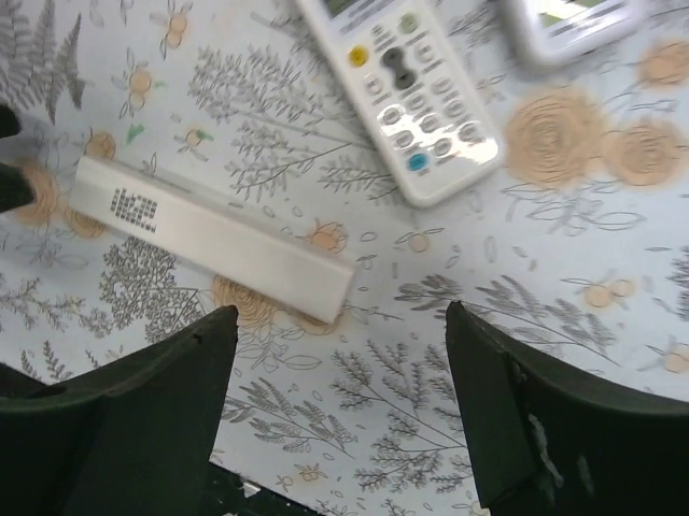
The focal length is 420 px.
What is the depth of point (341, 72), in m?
0.187
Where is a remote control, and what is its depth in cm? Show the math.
Pixel: (415, 108)
Edges: (355, 108), (453, 54)
Size in pixels = sqrt((453 - 355)**2 + (108 - 54)**2) = 112 px
True size ~ 4.7 cm
Depth = focal length * true size / size in pixels = 420 * 4.7 / 112 = 17.6 cm
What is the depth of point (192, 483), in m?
0.108
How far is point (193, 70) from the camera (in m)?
0.221
